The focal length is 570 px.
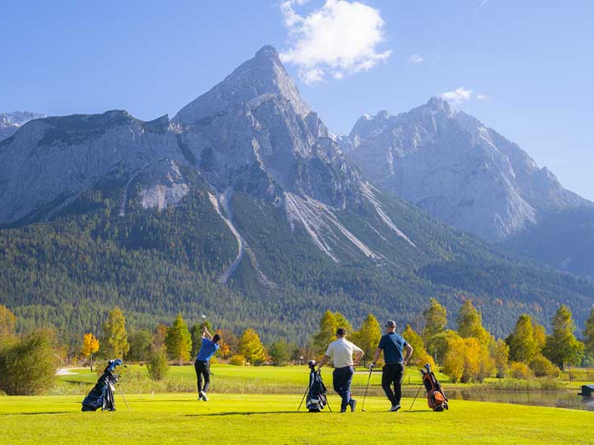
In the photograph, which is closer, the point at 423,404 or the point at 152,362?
the point at 423,404

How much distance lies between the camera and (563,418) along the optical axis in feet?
75.0

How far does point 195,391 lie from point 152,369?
19585 mm

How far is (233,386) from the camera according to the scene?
2737 inches

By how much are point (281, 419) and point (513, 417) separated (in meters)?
9.39

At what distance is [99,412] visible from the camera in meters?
21.9

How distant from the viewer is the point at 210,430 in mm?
17151

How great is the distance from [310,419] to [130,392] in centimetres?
3128

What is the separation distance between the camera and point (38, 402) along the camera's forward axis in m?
27.9

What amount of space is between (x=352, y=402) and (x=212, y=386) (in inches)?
1866

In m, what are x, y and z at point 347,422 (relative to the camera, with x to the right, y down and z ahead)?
(1.69, 6.65, 19.05)

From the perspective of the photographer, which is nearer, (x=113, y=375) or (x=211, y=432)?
(x=211, y=432)

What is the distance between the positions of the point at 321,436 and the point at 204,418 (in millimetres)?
5304

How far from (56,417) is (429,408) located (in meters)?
15.7

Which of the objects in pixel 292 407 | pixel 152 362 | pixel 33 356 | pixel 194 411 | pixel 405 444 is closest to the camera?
pixel 405 444

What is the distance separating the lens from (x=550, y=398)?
6364 cm

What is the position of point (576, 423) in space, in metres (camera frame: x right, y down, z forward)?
(10.22, 7.39, 21.20)

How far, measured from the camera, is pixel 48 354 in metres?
54.4

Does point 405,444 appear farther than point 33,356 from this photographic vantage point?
No

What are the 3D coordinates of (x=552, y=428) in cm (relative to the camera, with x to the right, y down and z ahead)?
(857, 692, 1938)

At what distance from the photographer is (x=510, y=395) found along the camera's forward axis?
68.4 metres

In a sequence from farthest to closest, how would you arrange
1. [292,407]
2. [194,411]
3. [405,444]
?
[292,407]
[194,411]
[405,444]

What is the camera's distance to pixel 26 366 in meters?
53.2
